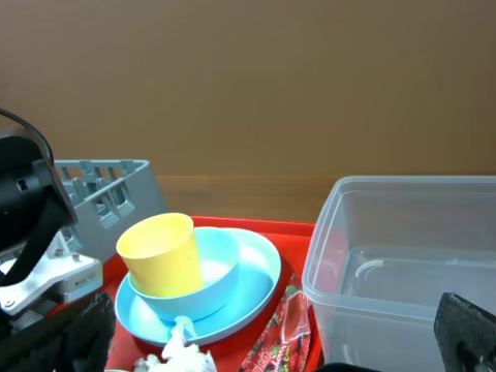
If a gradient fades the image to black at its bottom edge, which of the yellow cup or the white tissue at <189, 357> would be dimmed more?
the white tissue
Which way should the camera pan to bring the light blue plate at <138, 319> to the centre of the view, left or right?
left
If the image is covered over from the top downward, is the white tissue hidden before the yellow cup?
no
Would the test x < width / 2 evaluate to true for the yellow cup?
yes
